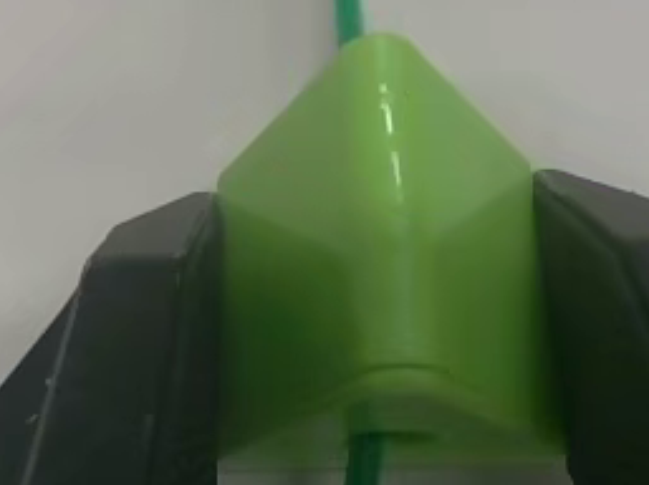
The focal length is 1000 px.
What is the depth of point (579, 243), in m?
0.08
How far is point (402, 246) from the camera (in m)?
0.08
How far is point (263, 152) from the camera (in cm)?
9.6
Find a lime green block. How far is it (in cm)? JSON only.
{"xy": [380, 205], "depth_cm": 8.1}
